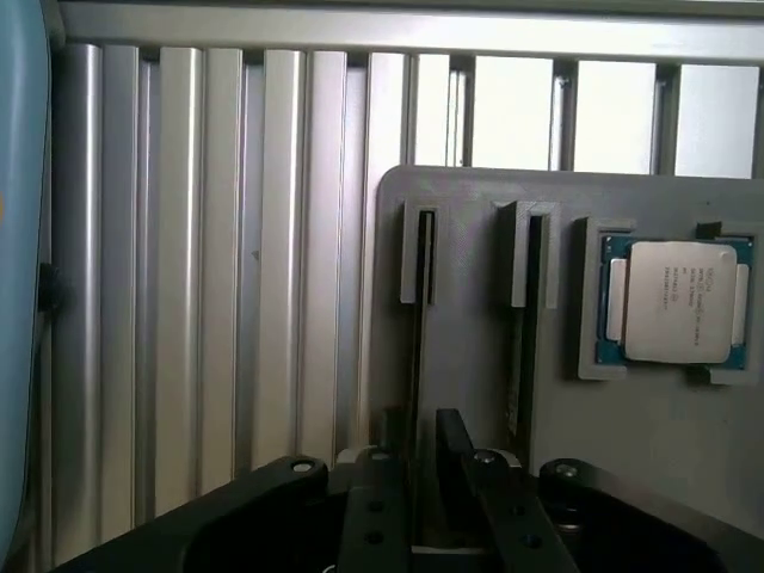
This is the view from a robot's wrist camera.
Would a ruler show the processor chip as wider than 20 mm?
Yes
At what distance from the camera does the grey holder appear? I need it in mm. Use a full sentence.
The grey holder appears at a camera distance of 179 mm.
How far apart are the grey holder seen at (478, 239) and the processor chip seen at (673, 299) in real space, point to point? I need it in mm. Use a full sentence.
A string stretched from the grey holder to the processor chip would measure 71 mm.
What's the range from the camera to the processor chip? I need it in mm. Use a full sentence.
The distance from the camera to the processor chip is 163 mm.
